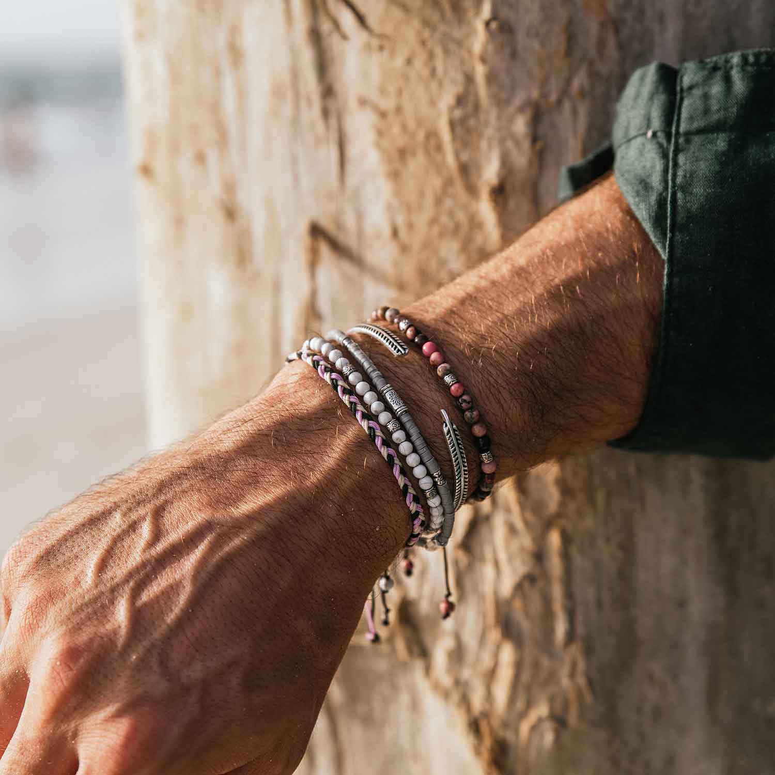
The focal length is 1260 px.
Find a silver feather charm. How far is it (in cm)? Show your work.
Pixel: (456, 460)
Endpoints: (443, 409), (463, 503)
Span in the image = √((463 - 443)² + (503 - 409)²) = 96 px
True span ≈ 2.6 cm
Distance = focal length · true span / span in the image = 1260 · 2.6 / 96 = 34.1 cm
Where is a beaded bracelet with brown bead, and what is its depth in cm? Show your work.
Pixel: (453, 391)
Endpoints: (394, 308), (494, 486)
Span in the image = √((494 - 394)² + (486 - 308)²) = 204 px
True span ≈ 5.5 cm
Distance = focal length · true span / span in the image = 1260 · 5.5 / 204 = 34.0 cm
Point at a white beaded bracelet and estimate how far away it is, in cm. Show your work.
Pixel: (390, 426)
Endpoints: (320, 336), (443, 522)
Span in the image = √((443 - 320)² + (522 - 336)²) = 223 px
True span ≈ 5.9 cm
Distance = focal length · true span / span in the image = 1260 · 5.9 / 223 = 33.3 cm
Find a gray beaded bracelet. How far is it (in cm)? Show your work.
Pixel: (407, 428)
Endpoints: (338, 328), (454, 522)
Span in the image = √((454 - 338)² + (522 - 328)²) = 226 px
True span ≈ 6.0 cm
Distance = focal length · true span / span in the image = 1260 · 6.0 / 226 = 33.5 cm
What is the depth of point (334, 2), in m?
0.401
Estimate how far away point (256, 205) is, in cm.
44.0
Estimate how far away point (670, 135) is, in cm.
34.3
